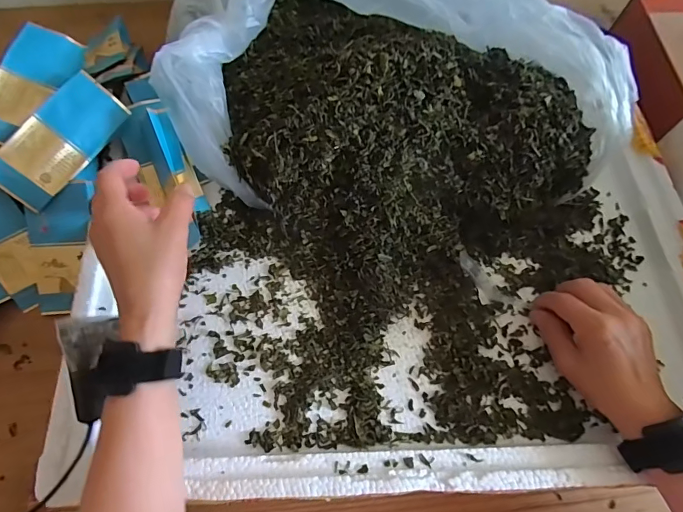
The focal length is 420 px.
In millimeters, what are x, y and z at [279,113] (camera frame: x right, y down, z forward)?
(-59, -132, 394)

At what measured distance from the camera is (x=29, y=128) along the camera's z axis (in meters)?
0.37

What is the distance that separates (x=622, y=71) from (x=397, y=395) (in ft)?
1.17

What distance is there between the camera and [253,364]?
37.8cm

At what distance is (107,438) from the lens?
259 mm

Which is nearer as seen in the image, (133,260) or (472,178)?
(133,260)

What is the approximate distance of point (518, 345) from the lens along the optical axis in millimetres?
405

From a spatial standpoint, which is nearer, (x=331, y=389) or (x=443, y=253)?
(x=331, y=389)

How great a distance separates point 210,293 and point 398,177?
215 mm

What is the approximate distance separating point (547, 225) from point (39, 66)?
53.1cm

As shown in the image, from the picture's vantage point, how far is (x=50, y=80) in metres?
0.40

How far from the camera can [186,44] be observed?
39.5 centimetres

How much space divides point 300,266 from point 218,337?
0.343ft

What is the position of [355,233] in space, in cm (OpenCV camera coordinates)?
(1.3, -2.1, 40.9)

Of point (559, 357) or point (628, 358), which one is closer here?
point (628, 358)

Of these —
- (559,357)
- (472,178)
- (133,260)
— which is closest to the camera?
(133,260)

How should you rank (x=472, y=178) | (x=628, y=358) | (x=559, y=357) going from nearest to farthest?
(x=628, y=358), (x=559, y=357), (x=472, y=178)

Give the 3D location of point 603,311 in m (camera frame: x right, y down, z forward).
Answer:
(0.218, 0.048, 0.358)

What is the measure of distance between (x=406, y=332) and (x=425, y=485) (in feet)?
0.44

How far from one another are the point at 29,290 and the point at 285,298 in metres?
0.26

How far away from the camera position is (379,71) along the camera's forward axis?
0.39 metres

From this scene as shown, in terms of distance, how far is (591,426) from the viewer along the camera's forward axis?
1.242 ft

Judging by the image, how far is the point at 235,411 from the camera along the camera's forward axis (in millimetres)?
361
